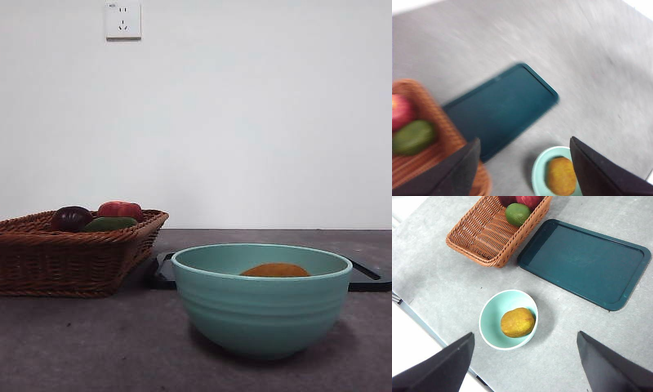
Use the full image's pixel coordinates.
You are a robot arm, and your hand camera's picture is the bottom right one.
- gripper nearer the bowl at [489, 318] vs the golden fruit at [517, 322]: golden fruit
